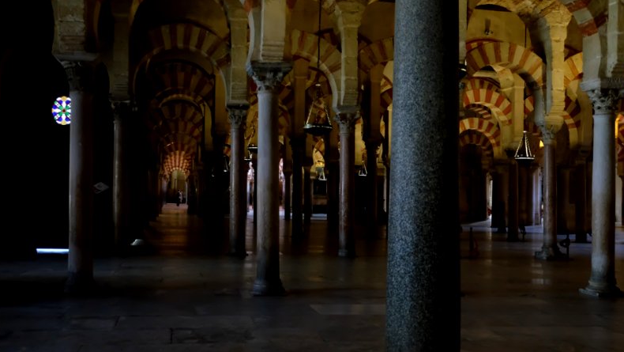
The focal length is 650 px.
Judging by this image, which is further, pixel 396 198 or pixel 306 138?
pixel 306 138

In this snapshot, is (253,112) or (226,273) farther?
(253,112)

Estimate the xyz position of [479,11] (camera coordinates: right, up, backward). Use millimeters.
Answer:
(2893, 2849, -11417)

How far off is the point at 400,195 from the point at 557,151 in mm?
18153

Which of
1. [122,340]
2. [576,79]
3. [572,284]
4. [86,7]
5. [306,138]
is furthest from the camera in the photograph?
[306,138]

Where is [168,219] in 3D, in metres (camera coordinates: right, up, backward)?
(-4.54, -1.38, -20.56)

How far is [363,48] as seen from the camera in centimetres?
1135

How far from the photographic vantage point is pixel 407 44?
7.30 feet

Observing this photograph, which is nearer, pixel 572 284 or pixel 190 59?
pixel 572 284

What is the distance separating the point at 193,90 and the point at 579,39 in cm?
831

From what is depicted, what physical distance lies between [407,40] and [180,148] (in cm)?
2917

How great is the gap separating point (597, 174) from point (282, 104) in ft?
36.8

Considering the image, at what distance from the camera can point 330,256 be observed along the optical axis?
945cm

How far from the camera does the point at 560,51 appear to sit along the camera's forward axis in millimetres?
9424

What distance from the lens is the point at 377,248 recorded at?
36.2 ft

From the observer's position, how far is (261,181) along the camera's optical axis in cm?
612

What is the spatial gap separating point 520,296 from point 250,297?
8.29 feet

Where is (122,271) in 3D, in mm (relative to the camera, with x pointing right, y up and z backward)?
(-2151, -1087, -7369)

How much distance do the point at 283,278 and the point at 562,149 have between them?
1387cm

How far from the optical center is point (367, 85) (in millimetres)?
11924

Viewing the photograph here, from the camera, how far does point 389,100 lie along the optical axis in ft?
47.3

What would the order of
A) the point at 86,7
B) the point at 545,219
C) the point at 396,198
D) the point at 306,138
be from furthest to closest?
the point at 306,138 → the point at 545,219 → the point at 86,7 → the point at 396,198

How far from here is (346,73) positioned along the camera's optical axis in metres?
9.27
